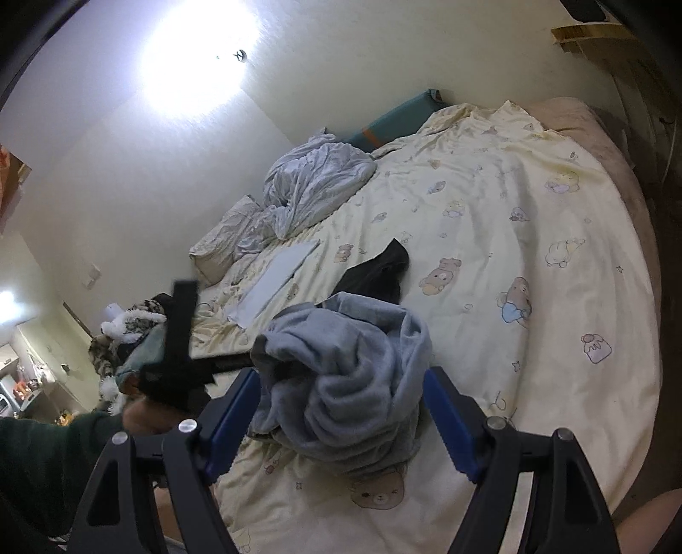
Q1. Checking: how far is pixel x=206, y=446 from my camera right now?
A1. 2.6 in

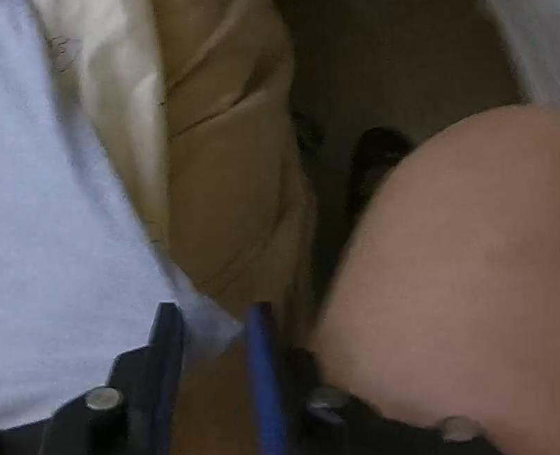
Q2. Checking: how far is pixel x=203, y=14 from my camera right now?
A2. 9.5 in

